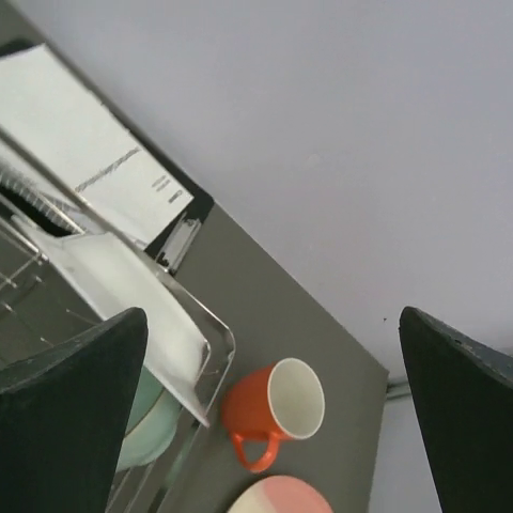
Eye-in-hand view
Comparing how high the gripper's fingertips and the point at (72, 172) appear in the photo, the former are lower.
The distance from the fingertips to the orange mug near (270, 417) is 29.7 centimetres.
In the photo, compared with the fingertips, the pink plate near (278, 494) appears lower.
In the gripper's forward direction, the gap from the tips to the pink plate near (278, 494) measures 2.4 centimetres.
